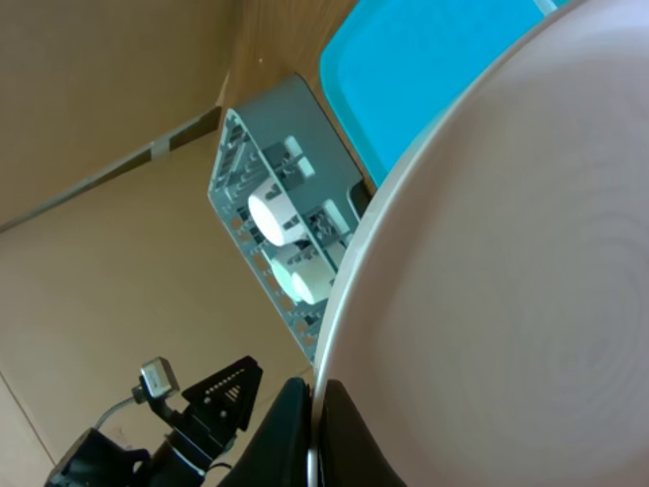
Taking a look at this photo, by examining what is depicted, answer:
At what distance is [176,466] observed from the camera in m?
0.443

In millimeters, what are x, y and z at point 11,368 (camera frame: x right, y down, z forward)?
(-749, 300, 1022)

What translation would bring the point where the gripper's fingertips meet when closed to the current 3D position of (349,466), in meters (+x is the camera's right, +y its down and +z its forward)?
(0.006, -0.004, -0.036)

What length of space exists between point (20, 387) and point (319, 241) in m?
0.924

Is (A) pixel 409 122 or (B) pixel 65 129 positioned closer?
(A) pixel 409 122

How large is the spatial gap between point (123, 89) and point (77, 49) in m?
0.143

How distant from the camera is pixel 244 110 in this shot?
0.559m

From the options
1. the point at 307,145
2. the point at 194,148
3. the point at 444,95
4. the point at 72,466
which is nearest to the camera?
the point at 444,95

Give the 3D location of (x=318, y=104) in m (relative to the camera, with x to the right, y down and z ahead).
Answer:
(-0.008, -0.184, 0.583)

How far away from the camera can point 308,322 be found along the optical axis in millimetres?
1038

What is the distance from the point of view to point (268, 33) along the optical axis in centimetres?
59.5

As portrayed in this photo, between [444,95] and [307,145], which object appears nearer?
[444,95]

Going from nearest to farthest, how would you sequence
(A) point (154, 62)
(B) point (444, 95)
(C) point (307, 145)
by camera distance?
(B) point (444, 95), (C) point (307, 145), (A) point (154, 62)

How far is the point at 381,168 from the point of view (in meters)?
0.523

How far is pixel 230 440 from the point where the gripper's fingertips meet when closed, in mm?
399

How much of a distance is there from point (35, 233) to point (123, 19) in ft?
2.534

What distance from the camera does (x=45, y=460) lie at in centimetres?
101.2

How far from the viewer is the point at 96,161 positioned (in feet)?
2.804

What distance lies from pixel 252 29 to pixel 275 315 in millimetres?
768

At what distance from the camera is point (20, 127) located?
613 millimetres

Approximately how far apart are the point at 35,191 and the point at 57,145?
0.578 ft

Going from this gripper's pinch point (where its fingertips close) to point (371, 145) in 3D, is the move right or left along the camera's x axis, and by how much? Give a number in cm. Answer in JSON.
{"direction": "right", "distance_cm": 5.8}

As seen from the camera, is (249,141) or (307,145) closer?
(307,145)

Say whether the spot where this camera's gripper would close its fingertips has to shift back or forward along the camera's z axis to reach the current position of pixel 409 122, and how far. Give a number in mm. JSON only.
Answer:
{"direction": "forward", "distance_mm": 348}

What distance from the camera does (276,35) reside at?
1.907 ft

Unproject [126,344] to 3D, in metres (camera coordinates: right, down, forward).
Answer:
(-0.501, 0.255, 1.094)

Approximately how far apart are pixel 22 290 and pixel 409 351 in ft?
3.961
